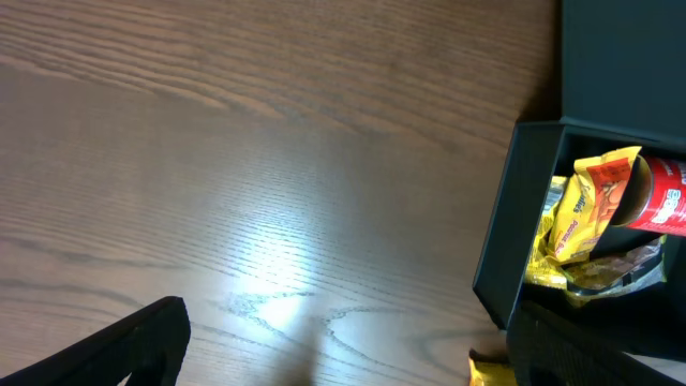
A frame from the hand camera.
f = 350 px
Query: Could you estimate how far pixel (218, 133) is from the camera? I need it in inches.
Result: ~14 in
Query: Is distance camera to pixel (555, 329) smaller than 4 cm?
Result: nope
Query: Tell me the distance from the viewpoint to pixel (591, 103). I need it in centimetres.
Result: ~27 cm
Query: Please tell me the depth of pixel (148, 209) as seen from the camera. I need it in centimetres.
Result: ~38 cm
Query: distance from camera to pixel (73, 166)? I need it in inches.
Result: ~15 in
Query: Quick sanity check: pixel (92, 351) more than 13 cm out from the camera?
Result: nope
